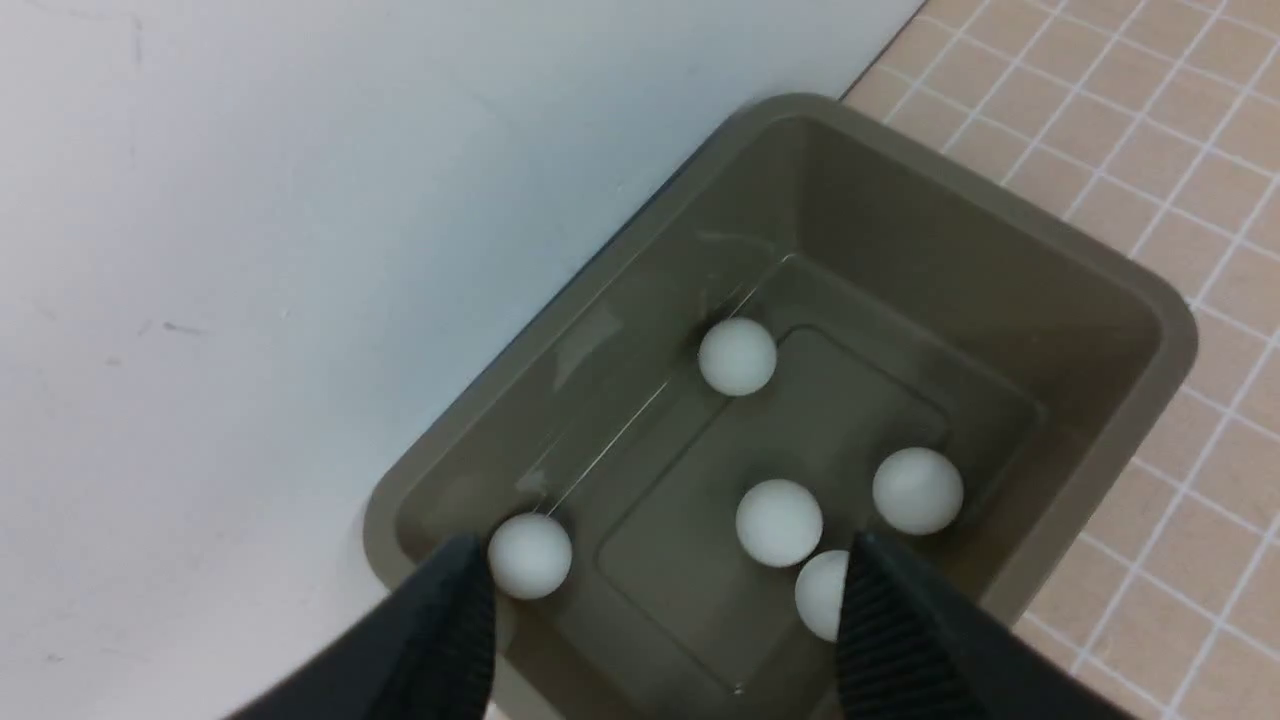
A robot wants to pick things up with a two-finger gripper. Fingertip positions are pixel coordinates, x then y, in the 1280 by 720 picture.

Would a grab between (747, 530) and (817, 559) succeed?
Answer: No

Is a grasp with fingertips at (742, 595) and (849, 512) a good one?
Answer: Yes

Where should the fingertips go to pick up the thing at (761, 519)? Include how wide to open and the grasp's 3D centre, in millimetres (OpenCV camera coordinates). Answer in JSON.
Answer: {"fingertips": [[749, 593], [846, 520]], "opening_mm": 59, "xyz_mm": [73, 88, 429]}

